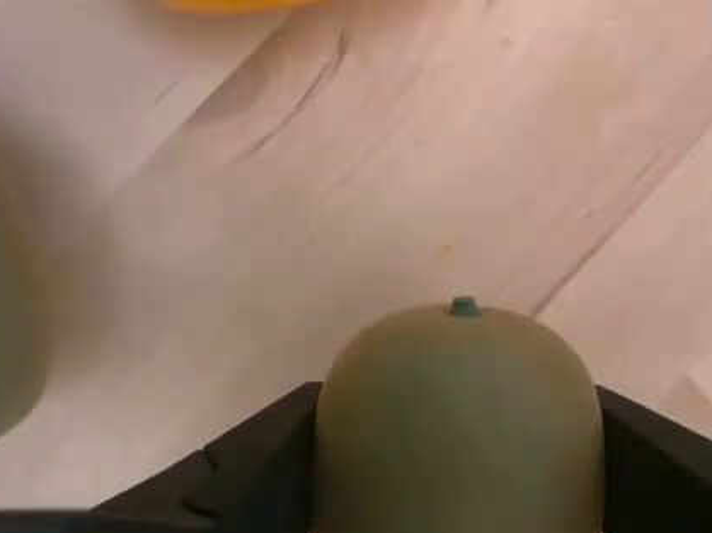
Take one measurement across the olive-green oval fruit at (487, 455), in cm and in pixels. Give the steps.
Physical span ≈ 4.5 cm
Endpoints: (317, 455), (602, 455)
Apparent span = 602 - 317 = 285 px
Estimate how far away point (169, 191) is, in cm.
12.0
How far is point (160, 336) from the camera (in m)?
0.124
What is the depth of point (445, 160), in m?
0.132
